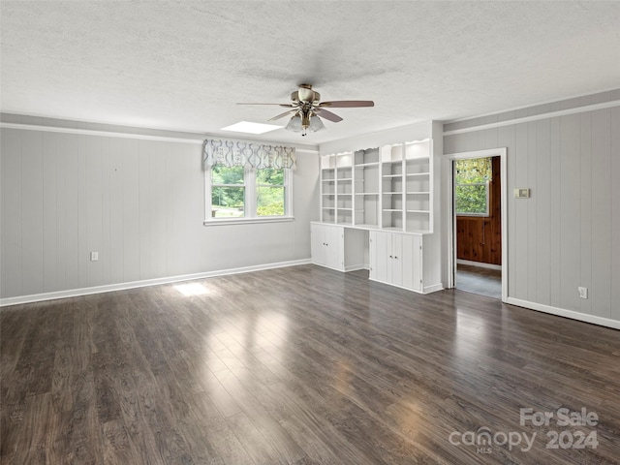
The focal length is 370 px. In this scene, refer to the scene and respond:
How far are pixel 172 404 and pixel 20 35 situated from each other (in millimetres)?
2817

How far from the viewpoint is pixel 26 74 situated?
338 centimetres

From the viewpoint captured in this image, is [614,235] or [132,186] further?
[132,186]

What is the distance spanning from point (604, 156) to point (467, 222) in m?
4.00

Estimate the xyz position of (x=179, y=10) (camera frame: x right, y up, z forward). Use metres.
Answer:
(-0.81, 1.37, 2.26)

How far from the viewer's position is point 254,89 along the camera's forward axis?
12.7ft

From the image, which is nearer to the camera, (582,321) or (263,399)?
(263,399)

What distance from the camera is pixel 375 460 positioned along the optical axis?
6.46 feet

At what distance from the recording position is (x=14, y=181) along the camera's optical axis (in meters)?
4.88

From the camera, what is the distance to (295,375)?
2943mm

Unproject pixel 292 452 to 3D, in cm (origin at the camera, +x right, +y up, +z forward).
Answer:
(-10, -123, 204)

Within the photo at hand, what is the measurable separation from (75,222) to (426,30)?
17.1 ft

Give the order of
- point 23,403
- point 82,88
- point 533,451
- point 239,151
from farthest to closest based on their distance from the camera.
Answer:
point 239,151 > point 82,88 > point 23,403 > point 533,451

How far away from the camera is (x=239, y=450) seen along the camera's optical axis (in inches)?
81.2

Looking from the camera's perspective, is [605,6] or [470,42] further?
[470,42]

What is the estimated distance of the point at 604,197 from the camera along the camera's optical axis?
3.97m

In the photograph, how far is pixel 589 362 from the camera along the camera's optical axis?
10.2 feet

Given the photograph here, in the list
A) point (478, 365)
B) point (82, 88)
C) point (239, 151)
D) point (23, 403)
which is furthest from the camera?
point (239, 151)

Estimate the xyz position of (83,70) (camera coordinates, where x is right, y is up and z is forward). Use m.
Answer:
(-2.04, 1.46, 3.29)

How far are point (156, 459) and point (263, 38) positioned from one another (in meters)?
2.77

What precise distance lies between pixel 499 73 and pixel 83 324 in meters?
5.08

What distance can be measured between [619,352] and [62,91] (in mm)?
6095

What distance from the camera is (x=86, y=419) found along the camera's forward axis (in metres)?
2.37
